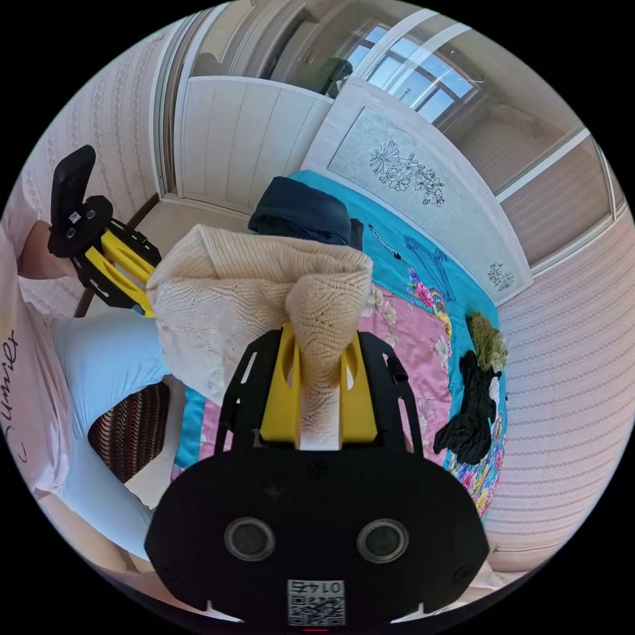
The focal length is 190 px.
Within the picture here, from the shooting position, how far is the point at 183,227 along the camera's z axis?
3.935 feet

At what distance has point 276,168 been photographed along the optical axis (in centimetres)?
96.4

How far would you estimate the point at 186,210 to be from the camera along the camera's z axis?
1239mm

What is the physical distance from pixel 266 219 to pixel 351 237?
341 millimetres

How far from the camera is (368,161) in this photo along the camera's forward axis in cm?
75.4

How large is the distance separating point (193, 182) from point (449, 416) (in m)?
2.42

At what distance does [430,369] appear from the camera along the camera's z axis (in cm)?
74.0

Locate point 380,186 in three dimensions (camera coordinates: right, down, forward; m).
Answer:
(0.358, -0.795, 0.877)

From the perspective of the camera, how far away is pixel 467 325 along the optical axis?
1074 millimetres

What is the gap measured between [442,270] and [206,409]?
1496 millimetres

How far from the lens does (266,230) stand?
56.6 cm

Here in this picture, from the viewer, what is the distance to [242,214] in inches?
56.20

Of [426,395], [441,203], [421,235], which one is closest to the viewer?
[426,395]

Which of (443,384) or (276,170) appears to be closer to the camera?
(443,384)

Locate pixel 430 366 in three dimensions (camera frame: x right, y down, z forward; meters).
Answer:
(0.514, 0.197, 0.747)

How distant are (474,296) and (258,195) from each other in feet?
6.45

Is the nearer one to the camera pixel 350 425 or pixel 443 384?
pixel 350 425

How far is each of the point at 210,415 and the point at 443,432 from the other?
3.183 ft

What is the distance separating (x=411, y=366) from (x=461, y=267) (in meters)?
1.17

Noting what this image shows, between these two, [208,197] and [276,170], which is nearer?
[276,170]

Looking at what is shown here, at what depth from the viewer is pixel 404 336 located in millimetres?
741

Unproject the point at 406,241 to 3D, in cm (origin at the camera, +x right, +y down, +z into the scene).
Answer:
(54.2, -50.3, 100.7)

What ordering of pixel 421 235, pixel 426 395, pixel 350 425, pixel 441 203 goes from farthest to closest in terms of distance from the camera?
pixel 421 235
pixel 441 203
pixel 426 395
pixel 350 425
